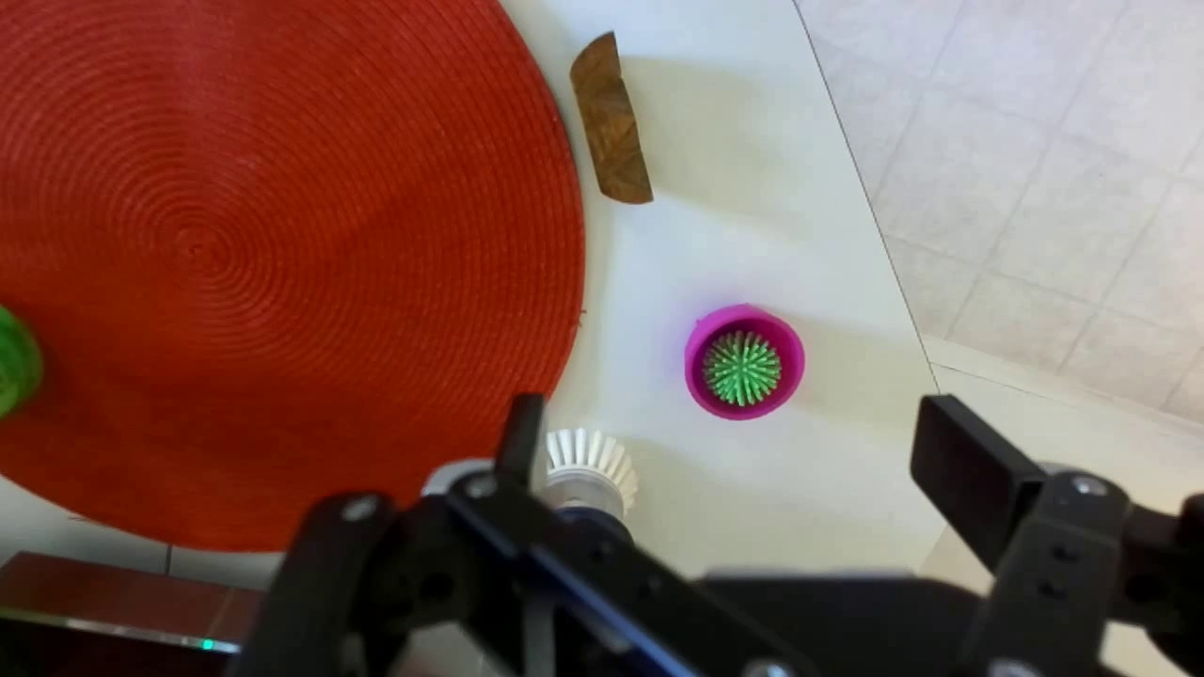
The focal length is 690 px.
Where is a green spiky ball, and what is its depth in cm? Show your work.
Pixel: (741, 363)
Opposite edges: (714, 341), (768, 395)
Size in pixels = sqrt((768 - 714)^2 + (395 - 341)^2) = 76 px
Real size: about 3.9 cm
Depth = focal length * real size / size in pixels = 690 * 3.9 / 76 = 35.4 cm
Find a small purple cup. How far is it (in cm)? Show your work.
Pixel: (737, 318)
Opposite edges: (718, 416), (767, 312)
Size in pixels = sqrt((767 - 718)^2 + (416 - 312)^2) = 115 px
Real size: about 5.9 cm
Depth = focal length * real size / size in pixels = 690 * 5.9 / 115 = 35.4 cm
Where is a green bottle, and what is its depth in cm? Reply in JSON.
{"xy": [19, 349], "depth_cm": 34.4}
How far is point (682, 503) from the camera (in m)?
0.42
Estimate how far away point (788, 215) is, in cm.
35.7
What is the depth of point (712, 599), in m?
0.08
